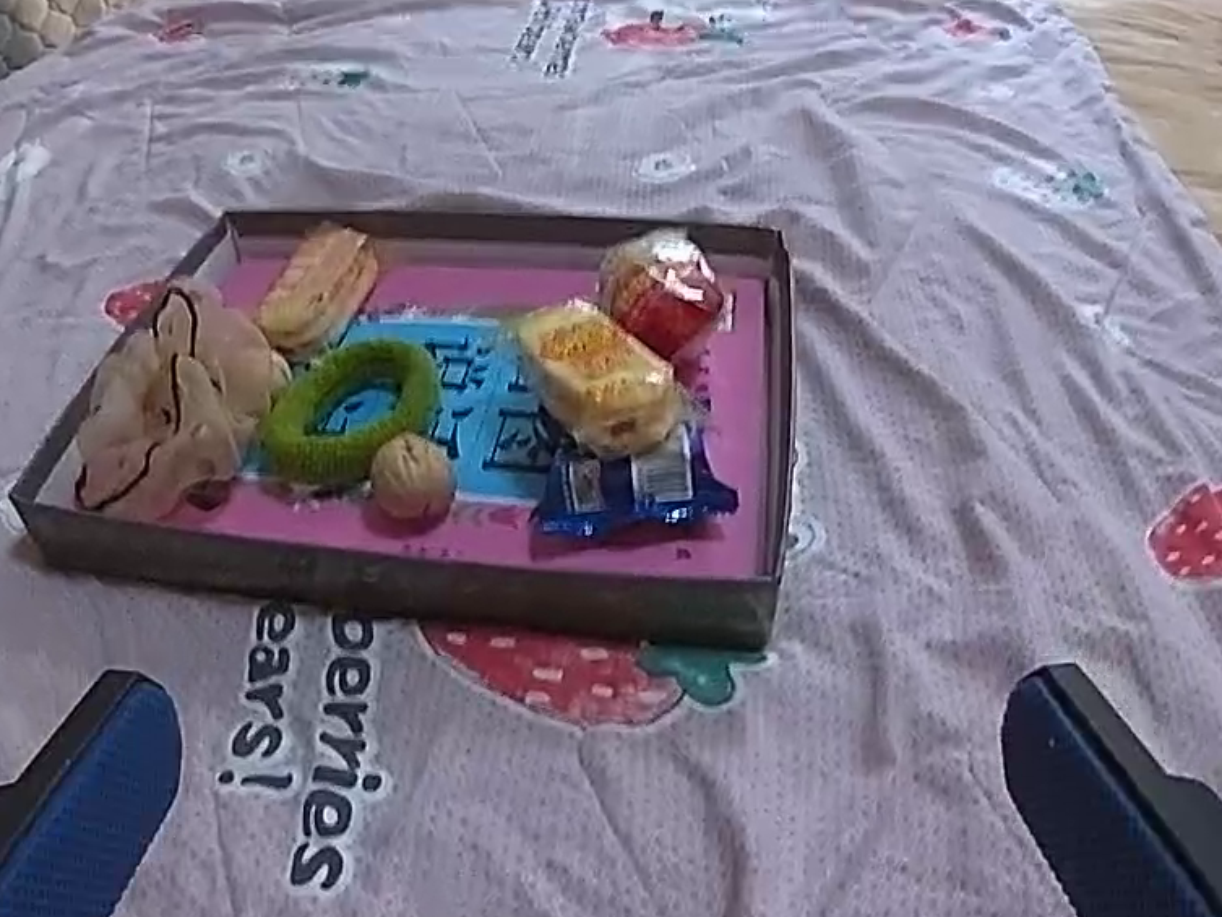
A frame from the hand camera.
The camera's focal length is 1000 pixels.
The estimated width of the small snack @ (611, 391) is 44 mm.
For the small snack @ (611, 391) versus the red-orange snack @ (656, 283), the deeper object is the red-orange snack.
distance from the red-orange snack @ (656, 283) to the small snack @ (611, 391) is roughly 80 mm
